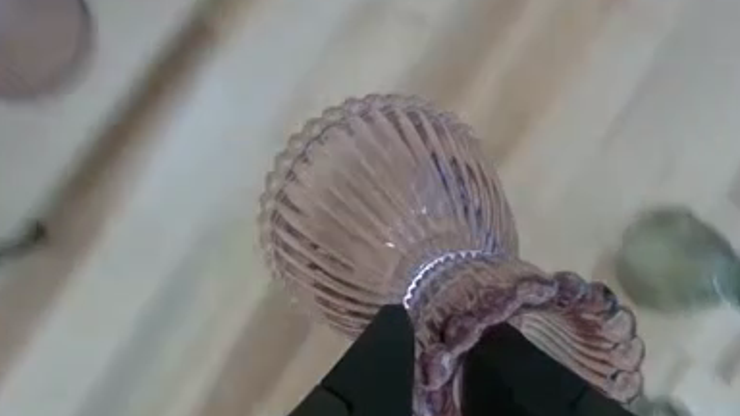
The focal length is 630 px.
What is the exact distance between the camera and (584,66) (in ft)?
1.281

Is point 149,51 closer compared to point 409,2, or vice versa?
point 149,51

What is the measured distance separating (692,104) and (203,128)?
31.5 centimetres

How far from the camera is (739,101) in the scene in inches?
15.93

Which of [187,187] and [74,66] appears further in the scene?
[187,187]

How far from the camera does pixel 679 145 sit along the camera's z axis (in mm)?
404

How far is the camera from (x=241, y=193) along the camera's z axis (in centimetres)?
40.9

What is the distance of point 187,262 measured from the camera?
409 millimetres

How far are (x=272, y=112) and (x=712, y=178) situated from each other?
293mm

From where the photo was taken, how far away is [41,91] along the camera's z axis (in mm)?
341

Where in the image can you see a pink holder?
[396, 216]

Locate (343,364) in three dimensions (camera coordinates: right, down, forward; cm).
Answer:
(-0.3, 2.1, 8.1)

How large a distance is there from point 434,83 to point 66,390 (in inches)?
12.41

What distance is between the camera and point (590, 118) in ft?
1.320

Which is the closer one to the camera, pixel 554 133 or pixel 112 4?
pixel 112 4

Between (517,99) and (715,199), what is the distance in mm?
151

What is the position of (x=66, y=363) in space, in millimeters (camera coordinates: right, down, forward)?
(-197, 101, 403)

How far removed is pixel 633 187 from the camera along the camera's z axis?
0.410 metres
